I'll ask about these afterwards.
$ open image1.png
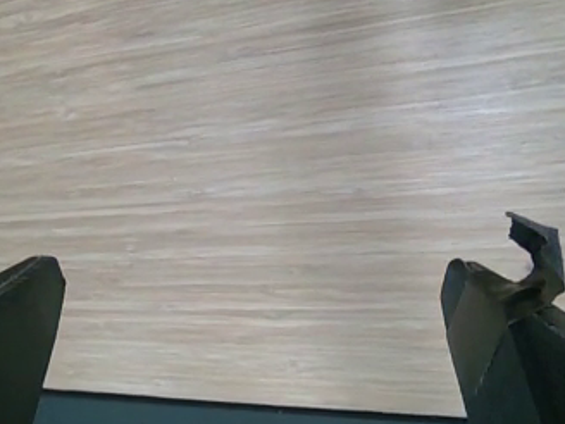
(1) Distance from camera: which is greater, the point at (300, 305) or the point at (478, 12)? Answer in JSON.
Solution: {"value": "point at (300, 305)"}
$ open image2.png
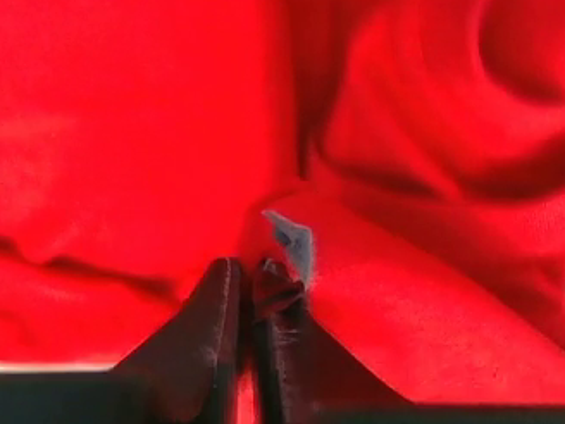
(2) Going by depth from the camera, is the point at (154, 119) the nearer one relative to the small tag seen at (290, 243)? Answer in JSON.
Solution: {"value": false}
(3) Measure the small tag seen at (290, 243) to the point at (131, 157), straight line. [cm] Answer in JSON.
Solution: {"value_cm": 11.3}
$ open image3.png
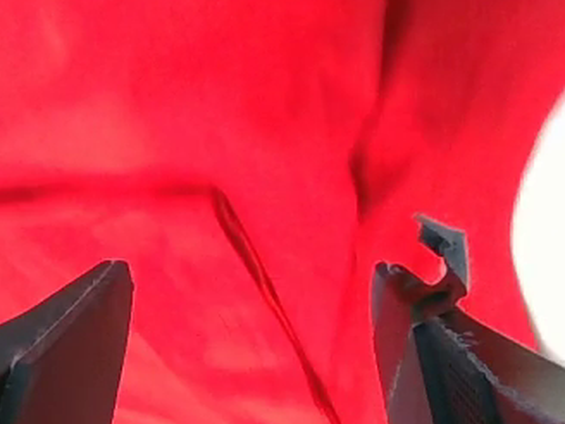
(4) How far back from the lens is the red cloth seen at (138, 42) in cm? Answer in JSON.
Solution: {"value_cm": 21.4}
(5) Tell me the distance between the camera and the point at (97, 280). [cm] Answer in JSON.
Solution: {"value_cm": 12.4}
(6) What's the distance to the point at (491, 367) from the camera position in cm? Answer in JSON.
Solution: {"value_cm": 8.7}
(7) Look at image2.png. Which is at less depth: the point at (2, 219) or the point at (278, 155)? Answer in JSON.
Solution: {"value": "point at (278, 155)"}
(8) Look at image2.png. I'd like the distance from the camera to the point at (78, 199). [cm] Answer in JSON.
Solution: {"value_cm": 24.4}
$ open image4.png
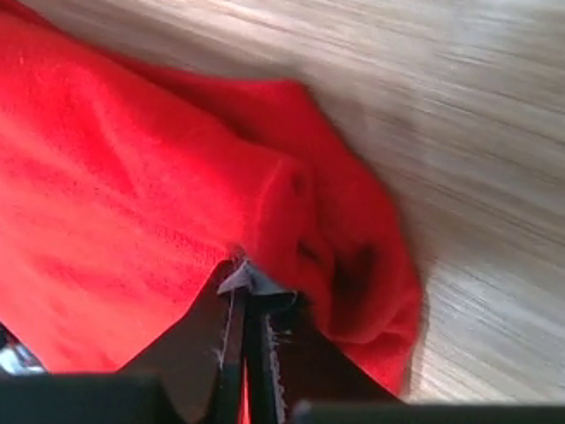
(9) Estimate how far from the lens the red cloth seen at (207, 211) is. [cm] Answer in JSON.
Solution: {"value_cm": 12.0}
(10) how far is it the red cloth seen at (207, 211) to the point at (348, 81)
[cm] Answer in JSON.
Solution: {"value_cm": 3.4}
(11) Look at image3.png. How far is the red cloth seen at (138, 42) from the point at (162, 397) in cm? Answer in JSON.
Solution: {"value_cm": 19.0}
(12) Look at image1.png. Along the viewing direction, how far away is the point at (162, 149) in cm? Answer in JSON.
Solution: {"value_cm": 33.5}
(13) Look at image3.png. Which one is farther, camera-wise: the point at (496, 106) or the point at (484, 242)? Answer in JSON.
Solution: {"value": "point at (484, 242)"}
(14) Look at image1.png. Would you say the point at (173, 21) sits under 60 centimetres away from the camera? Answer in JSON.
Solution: {"value": true}
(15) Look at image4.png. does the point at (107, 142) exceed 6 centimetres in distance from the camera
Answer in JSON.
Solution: {"value": true}
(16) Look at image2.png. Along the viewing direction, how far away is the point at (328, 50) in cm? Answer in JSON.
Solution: {"value_cm": 18.4}
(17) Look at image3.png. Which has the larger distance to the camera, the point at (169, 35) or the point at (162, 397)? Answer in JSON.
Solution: {"value": "point at (162, 397)"}
